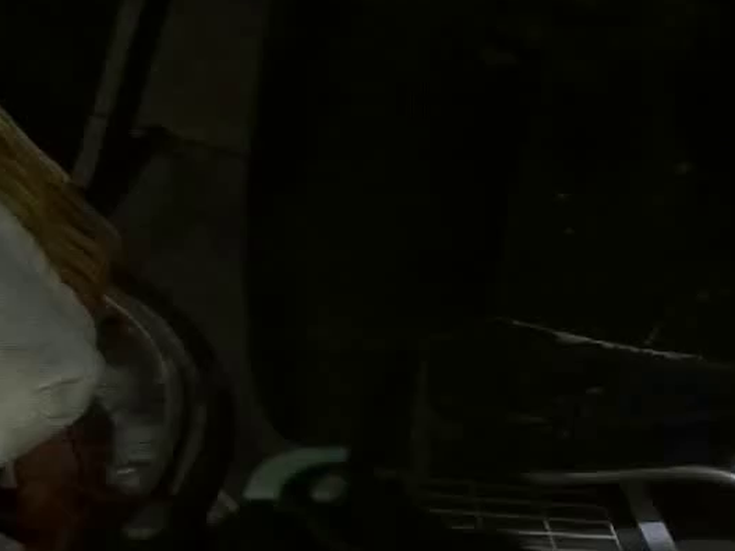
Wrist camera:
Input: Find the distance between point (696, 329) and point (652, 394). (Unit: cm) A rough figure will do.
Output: 8 cm
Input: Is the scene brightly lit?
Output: No, the scene is very dark.
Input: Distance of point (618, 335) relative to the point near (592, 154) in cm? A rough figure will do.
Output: 18 cm
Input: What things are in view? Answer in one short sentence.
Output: A white rounded shape, orange-brown strands, a pale green curved piece, a wire rack and a metal bar are in view.
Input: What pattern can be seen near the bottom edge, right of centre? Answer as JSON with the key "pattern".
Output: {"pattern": "grid"}
